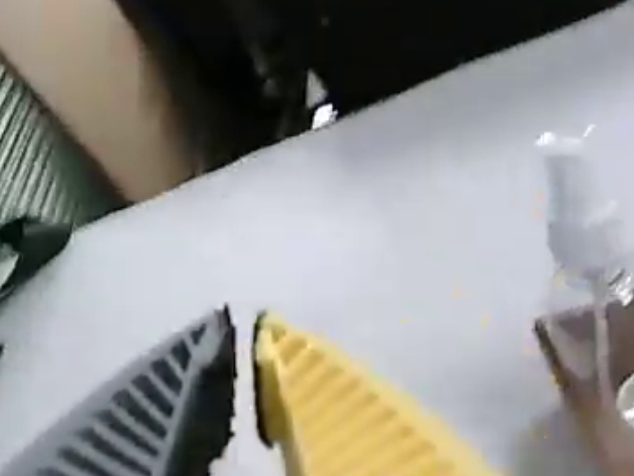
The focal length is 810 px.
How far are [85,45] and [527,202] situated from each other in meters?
0.876

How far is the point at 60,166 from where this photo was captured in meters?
1.055

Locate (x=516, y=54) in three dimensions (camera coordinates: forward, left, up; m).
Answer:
(0.553, -0.136, 0.125)

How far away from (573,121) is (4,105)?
743 millimetres

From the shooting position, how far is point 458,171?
48.6cm

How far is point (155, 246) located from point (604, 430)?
32.6 cm

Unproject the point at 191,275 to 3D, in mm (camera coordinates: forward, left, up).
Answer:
(512, 80, -24)

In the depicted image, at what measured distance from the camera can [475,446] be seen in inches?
13.85

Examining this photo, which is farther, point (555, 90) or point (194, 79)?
point (194, 79)

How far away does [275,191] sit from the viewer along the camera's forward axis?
1.778 feet

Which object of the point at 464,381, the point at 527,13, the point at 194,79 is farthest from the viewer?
the point at 194,79

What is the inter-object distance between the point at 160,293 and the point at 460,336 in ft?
0.665

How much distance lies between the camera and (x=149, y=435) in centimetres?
10.0

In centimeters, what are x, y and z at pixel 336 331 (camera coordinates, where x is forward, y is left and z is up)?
(42.9, -1.0, -4.9)

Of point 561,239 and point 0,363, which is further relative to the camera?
point 0,363

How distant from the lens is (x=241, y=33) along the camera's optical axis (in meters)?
1.718

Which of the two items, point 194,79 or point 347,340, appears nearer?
point 347,340

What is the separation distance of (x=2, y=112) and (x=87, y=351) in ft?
1.912

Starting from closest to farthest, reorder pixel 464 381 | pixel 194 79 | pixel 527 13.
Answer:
pixel 464 381 → pixel 527 13 → pixel 194 79

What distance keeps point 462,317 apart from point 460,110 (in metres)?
0.177

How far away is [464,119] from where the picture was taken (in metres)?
0.520

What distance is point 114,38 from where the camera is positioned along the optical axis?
1.259m

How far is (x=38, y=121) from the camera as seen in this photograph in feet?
3.387
